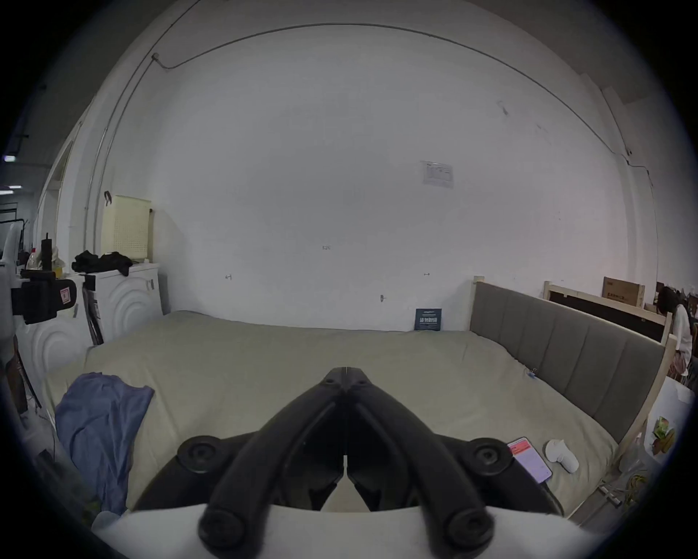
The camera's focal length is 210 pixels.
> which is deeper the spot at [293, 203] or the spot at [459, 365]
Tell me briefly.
That's the spot at [293, 203].
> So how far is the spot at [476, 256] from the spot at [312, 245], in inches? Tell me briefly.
Straight line: 41.2 inches.
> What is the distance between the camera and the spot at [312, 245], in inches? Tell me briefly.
I'd estimate 46.2 inches.
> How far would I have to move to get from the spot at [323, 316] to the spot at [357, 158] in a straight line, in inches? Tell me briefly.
About 38.3 inches apart.
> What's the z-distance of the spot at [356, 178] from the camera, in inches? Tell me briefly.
Depth: 44.3 inches.
